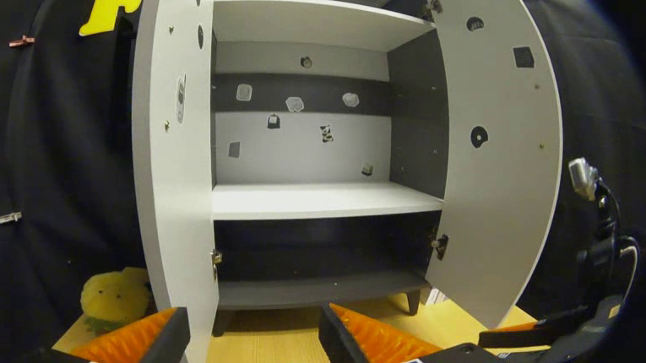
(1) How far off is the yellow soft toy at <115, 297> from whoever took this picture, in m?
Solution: 0.397
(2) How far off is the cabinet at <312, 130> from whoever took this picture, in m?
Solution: 0.715
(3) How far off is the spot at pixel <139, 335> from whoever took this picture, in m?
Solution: 0.085
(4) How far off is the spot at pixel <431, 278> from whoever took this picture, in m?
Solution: 0.540
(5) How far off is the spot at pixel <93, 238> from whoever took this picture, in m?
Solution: 0.626
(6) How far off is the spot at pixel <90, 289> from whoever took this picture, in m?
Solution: 0.378
